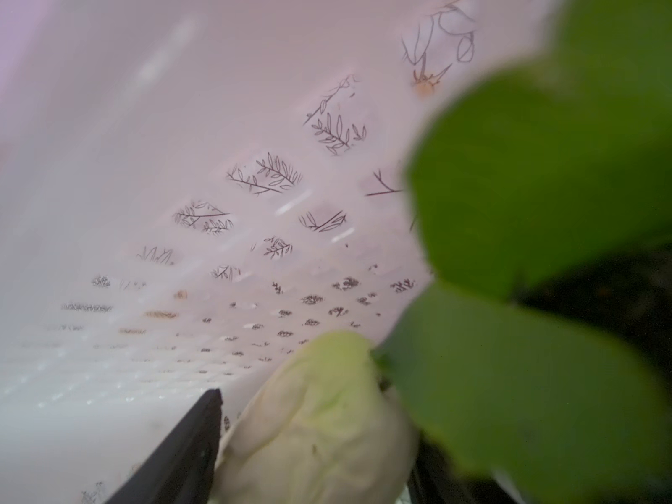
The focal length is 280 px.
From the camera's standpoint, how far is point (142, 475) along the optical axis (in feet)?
0.193

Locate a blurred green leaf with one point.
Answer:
(545, 174)

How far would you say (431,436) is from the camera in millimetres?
74

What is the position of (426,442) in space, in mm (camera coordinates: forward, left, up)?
(77, -23, -46)

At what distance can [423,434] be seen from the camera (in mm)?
77

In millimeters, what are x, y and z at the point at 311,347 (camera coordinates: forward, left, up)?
(86, 8, -27)

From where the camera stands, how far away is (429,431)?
0.075 metres

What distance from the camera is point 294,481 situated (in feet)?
0.219

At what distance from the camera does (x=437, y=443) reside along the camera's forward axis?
7.3 centimetres

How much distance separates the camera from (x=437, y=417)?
2.68 inches

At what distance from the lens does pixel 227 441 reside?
0.264 ft
